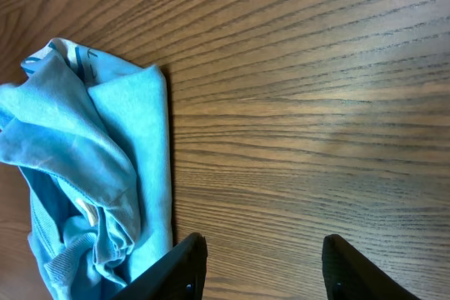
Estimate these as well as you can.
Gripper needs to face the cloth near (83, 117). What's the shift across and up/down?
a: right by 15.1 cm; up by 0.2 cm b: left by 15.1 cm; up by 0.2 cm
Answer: b
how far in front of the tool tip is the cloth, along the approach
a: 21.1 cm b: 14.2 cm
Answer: b
